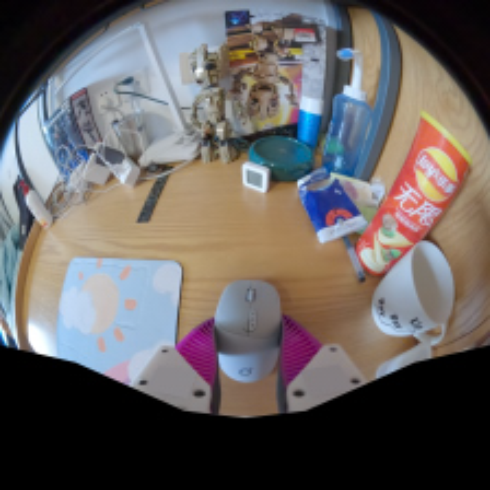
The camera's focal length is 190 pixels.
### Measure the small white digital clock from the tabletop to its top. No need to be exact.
It stands 0.04 m high.

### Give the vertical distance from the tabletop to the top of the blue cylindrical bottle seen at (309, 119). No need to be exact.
It reaches 0.13 m.

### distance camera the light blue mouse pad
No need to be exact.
0.20 m or so.

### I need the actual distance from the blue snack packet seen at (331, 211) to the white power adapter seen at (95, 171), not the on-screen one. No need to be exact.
They're about 0.50 m apart.

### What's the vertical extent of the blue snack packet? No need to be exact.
Its top is 0.03 m up.

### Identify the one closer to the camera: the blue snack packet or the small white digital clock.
That's the blue snack packet.

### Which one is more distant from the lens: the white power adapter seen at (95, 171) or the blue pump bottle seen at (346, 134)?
The white power adapter.

